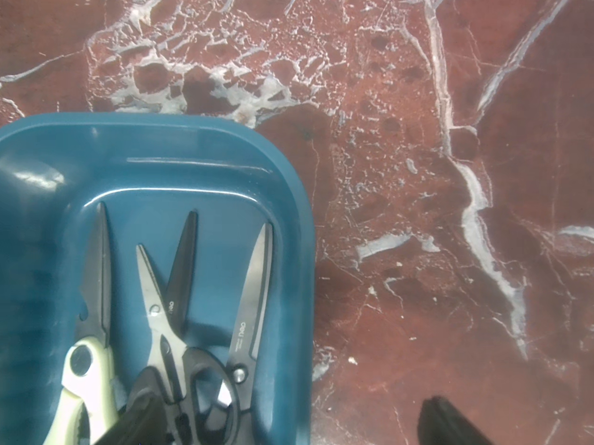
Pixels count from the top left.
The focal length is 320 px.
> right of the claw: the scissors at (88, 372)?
no
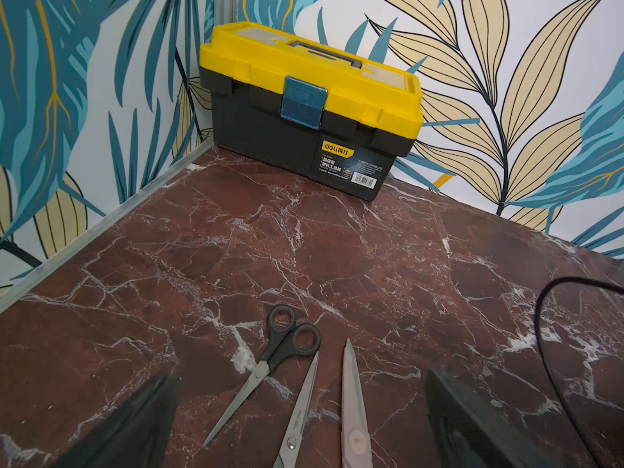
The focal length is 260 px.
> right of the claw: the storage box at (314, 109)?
yes
